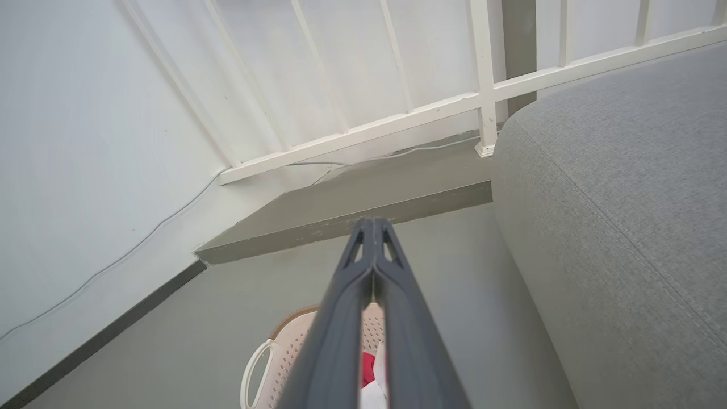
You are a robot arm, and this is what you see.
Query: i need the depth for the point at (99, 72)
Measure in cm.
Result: Seen from the camera, the point at (99, 72) lies at a depth of 67.3 centimeters.
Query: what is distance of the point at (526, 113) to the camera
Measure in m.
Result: The distance between the lens and the point at (526, 113) is 0.422 meters.
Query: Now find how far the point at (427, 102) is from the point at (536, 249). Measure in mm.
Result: The point at (536, 249) and the point at (427, 102) are 758 millimeters apart.
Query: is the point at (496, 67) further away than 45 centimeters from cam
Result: Yep.
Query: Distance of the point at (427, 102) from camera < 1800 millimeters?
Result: Yep.
